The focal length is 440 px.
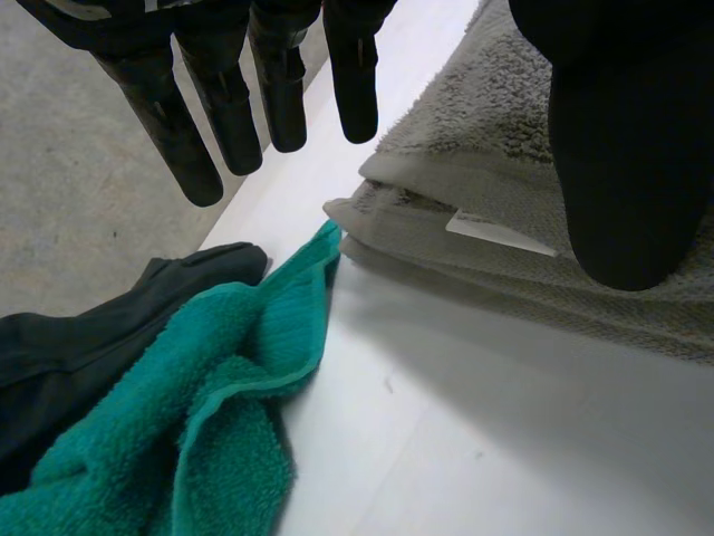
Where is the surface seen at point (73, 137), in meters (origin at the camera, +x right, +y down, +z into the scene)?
(-0.351, -0.165, 0.535)

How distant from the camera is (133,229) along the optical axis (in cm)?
58.4

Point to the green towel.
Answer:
(201,392)

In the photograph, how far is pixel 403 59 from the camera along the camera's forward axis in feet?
1.18

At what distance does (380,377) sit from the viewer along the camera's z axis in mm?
178

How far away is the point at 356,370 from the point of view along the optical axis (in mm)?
191

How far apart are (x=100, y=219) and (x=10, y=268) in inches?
4.59

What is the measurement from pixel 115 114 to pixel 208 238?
19.1cm

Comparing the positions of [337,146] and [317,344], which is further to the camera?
[337,146]

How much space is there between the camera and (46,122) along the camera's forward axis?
20.46 inches

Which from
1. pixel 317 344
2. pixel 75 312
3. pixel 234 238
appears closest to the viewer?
pixel 317 344

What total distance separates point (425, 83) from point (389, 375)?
0.21m

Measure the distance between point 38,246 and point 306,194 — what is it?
39.6 centimetres

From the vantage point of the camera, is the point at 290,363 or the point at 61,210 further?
the point at 61,210

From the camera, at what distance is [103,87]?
539 mm

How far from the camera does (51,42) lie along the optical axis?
0.51m

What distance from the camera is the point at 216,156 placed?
2.011 ft

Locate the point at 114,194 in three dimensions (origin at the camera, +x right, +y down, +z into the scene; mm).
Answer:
(-317, -100, 566)
